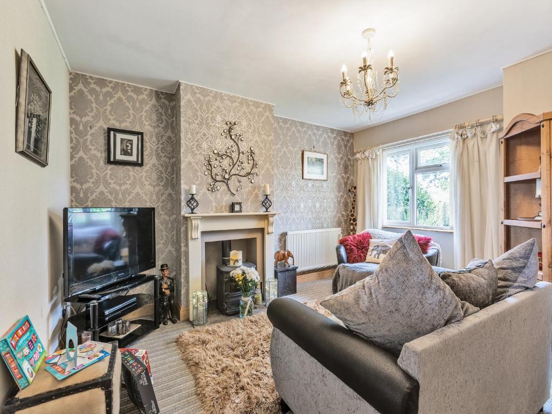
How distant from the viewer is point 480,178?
3.24 m

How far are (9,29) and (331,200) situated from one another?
422 centimetres

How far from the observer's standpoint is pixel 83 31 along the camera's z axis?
2.07 m

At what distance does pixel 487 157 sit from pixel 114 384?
4075mm

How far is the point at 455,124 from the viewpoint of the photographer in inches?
138

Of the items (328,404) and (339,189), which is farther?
(339,189)

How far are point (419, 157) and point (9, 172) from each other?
4508 mm

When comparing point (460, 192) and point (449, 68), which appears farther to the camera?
point (460, 192)

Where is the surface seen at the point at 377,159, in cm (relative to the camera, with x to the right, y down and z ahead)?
(173, -81, 449)

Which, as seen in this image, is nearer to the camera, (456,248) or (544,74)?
(544,74)

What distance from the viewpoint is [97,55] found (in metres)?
2.40

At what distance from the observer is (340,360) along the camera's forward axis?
1044mm

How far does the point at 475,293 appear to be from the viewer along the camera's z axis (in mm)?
1229

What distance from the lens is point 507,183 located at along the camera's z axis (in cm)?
263

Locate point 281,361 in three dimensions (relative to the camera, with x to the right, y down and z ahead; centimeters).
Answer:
(3, 89, 151)

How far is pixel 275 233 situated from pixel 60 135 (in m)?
2.79

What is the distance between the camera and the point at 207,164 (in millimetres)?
3068

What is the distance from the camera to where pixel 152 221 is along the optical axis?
2752mm

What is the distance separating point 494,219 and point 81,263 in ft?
13.7

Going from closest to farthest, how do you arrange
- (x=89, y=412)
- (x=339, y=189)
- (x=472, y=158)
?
(x=89, y=412)
(x=472, y=158)
(x=339, y=189)

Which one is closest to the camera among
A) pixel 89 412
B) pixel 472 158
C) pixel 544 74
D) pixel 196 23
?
pixel 89 412

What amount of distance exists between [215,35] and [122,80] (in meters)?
1.40

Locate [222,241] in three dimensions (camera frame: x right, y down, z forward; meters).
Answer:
(-0.70, 0.44, 3.40)
